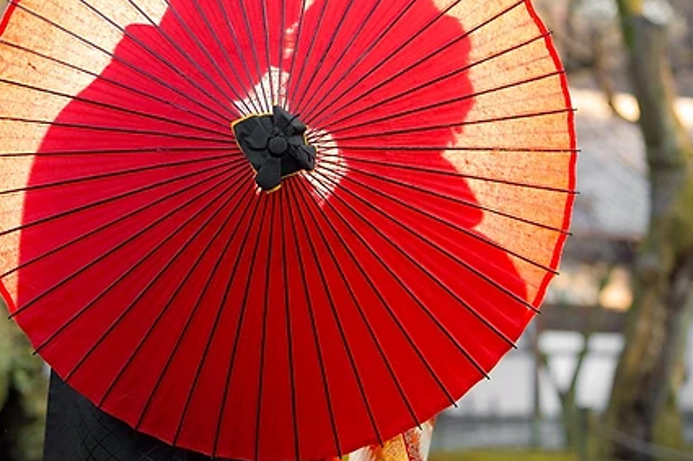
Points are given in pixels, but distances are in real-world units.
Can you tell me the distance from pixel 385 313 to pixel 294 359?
258mm

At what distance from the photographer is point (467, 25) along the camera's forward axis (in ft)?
10.1

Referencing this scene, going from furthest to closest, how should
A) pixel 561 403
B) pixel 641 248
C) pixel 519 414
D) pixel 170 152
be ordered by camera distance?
1. pixel 519 414
2. pixel 561 403
3. pixel 641 248
4. pixel 170 152

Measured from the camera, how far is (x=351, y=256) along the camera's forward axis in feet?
9.70

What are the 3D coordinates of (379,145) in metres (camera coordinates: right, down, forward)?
(0.08, -0.20, 2.93)

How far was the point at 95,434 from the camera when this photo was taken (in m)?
3.07

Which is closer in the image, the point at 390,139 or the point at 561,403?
the point at 390,139

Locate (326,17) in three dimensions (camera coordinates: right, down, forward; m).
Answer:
(-0.05, -0.50, 2.87)

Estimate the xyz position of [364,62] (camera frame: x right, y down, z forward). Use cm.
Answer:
(4, -40, 290)

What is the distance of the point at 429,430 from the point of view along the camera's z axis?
11.9 ft

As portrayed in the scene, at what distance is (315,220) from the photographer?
2.89 metres

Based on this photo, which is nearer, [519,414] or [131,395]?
[131,395]

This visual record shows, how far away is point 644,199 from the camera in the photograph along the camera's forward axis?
68.1 ft

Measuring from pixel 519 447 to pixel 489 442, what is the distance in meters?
0.88

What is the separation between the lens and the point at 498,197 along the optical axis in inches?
124

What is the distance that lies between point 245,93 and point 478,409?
841 inches

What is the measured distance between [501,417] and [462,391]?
17777mm

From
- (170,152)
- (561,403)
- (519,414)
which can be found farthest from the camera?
(519,414)

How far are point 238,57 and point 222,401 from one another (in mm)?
800

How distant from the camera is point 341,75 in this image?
2.85 metres

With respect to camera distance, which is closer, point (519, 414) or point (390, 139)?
point (390, 139)

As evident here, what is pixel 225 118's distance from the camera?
2714mm

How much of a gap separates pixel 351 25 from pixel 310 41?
5.2 inches
